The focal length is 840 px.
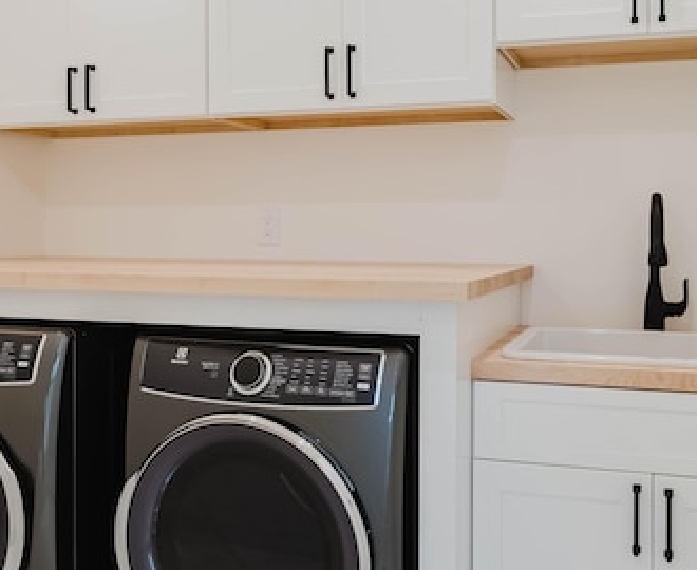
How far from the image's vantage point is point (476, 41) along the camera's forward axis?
217 cm

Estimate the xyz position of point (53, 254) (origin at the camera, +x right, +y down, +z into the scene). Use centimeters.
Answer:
(-106, -11, 301)

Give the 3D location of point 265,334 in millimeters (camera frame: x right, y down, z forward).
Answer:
(-182, 106, 1834)

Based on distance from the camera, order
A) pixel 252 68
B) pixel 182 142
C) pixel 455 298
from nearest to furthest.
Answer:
pixel 455 298, pixel 252 68, pixel 182 142

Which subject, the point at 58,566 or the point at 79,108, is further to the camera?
the point at 79,108

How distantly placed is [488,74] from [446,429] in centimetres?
98

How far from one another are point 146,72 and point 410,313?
126 centimetres

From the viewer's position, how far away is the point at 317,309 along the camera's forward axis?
1761mm

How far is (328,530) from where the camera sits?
65.9 inches

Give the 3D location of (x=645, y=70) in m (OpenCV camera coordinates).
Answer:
(0.83, -0.60, 2.38)

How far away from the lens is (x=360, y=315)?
1.73 meters

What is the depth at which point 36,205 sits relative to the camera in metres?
2.98

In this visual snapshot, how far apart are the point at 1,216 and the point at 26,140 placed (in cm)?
30

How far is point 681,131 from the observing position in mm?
2363

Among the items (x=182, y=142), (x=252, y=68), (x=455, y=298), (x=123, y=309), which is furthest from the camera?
(x=182, y=142)

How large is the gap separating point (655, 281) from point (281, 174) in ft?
3.88

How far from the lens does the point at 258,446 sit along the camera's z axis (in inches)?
66.3

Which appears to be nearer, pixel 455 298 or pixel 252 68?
pixel 455 298

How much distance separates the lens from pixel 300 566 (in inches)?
67.6

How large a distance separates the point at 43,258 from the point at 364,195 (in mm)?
1185

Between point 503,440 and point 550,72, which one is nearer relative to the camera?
point 503,440

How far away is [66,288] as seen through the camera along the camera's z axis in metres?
1.91

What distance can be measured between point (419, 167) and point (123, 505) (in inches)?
53.2
